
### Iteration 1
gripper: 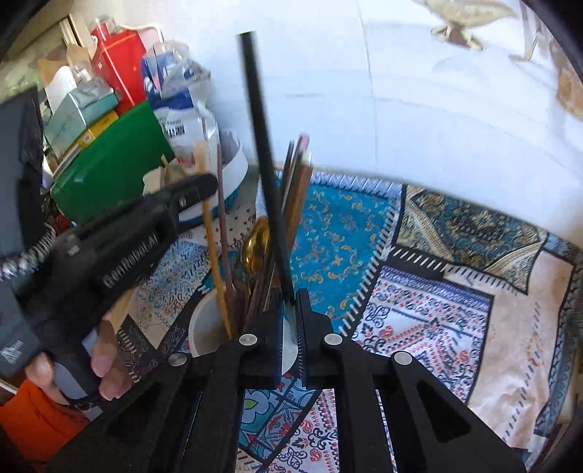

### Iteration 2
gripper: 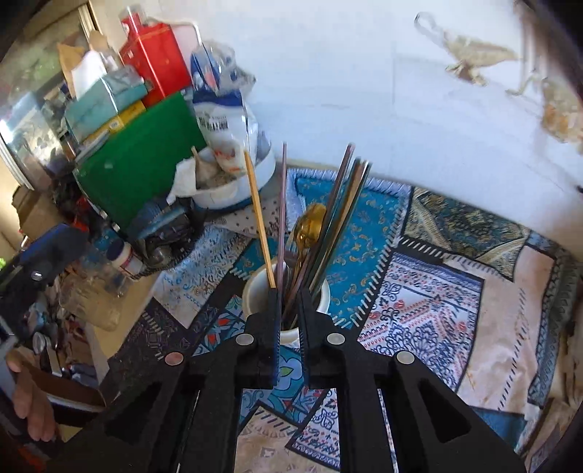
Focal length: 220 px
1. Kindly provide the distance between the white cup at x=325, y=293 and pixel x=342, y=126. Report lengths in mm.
264 millimeters
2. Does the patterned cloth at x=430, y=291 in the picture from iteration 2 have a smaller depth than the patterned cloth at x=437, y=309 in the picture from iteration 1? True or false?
false
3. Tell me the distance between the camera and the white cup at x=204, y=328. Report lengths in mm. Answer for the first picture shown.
196 millimeters
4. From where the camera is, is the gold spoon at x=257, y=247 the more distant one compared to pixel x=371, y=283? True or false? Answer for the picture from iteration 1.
false
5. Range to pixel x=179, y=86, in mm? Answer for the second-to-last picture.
203 millimeters
